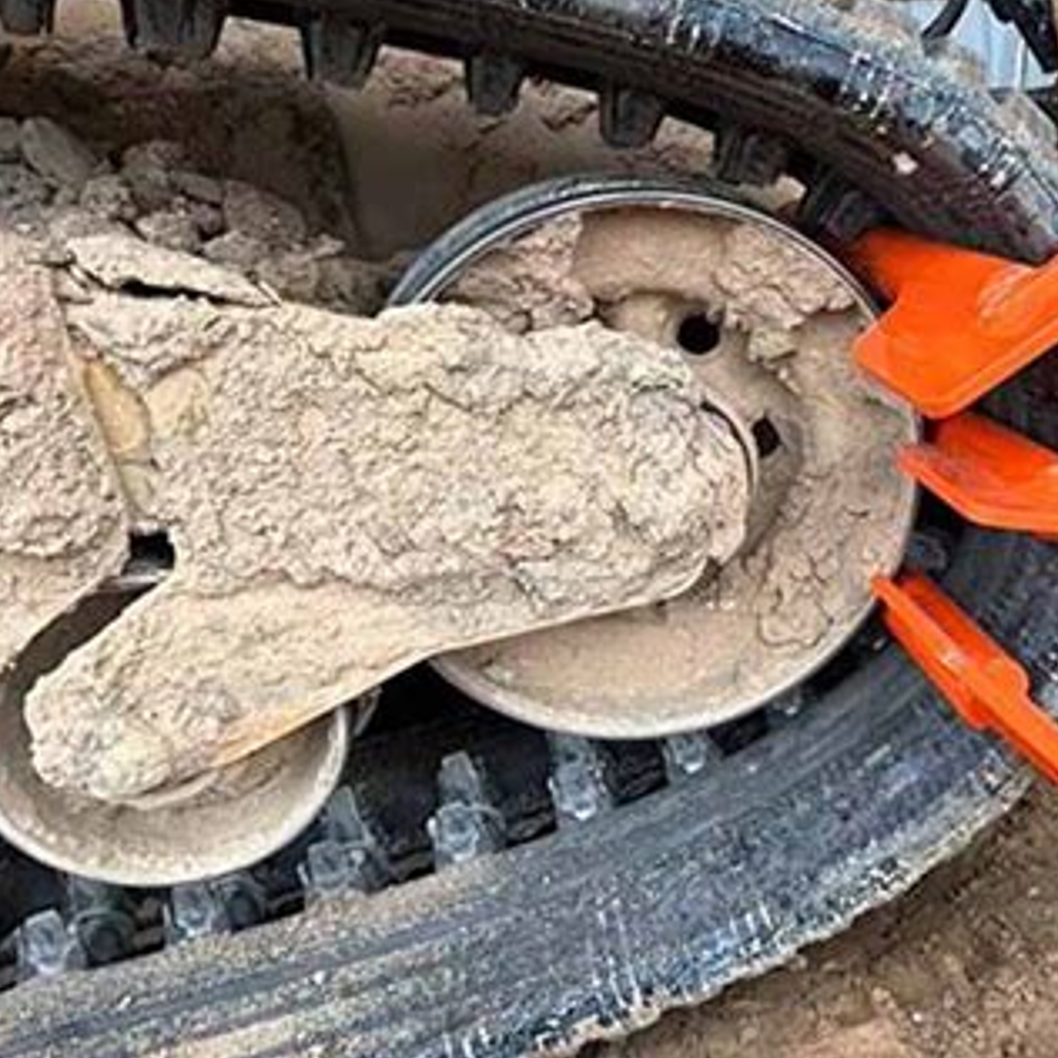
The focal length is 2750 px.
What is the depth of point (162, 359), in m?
1.681
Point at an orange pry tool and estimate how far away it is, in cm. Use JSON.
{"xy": [1029, 303], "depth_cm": 166.0}
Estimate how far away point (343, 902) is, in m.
1.884
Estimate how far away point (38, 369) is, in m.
1.650
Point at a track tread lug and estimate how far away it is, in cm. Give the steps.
Position in the image: (346, 852)
Edges: (336, 898), (349, 788)
Apparent size = √((349 - 336)² + (898 - 788)²) = 111 px
Physical size ≈ 7.7 cm
Depth = focal length × physical size / apparent size = 2750 × 7.7 / 111 = 190.8 cm
